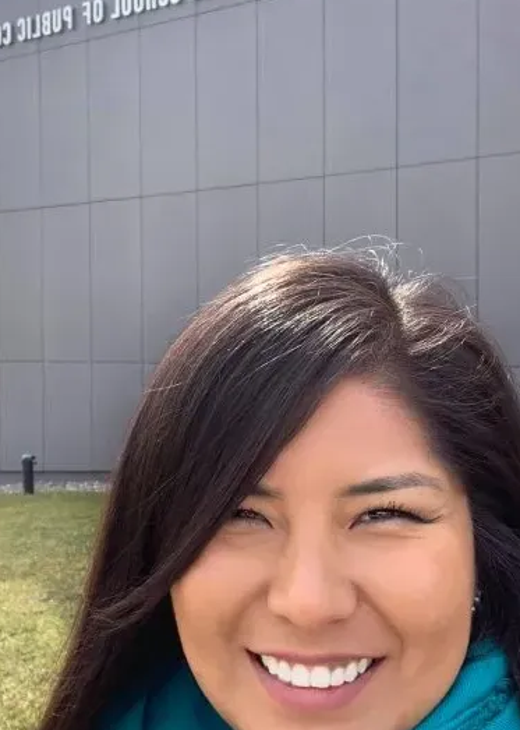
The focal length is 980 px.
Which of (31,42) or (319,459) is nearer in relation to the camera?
(319,459)

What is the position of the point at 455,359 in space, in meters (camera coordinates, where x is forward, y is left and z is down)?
(1.28, -0.25, -0.01)

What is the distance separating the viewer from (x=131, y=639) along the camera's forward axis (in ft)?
4.82

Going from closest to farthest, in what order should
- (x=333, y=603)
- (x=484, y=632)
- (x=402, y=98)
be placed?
(x=333, y=603) < (x=484, y=632) < (x=402, y=98)

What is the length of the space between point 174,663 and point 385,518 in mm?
574

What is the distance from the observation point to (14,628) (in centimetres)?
593

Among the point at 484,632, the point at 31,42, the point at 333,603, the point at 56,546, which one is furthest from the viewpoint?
the point at 31,42

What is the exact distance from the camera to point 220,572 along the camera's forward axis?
117 cm

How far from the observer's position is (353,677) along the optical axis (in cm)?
114

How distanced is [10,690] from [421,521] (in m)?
4.18

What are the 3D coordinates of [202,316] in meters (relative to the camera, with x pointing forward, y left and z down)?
(1.31, 0.08, -0.07)

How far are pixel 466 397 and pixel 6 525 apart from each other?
30.3ft

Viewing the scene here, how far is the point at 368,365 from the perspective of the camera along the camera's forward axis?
118 cm

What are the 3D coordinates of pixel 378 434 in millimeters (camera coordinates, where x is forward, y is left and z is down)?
(1143, -137, 81)

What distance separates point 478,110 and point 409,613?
10339 millimetres

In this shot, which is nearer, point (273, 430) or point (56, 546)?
point (273, 430)

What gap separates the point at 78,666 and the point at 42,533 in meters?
8.07

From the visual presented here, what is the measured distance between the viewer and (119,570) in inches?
54.4

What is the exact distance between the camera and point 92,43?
1334 cm

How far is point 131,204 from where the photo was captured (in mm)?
13080

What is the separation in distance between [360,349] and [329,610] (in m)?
0.31

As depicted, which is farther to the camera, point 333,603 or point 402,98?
point 402,98

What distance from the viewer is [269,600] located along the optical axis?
1136 millimetres
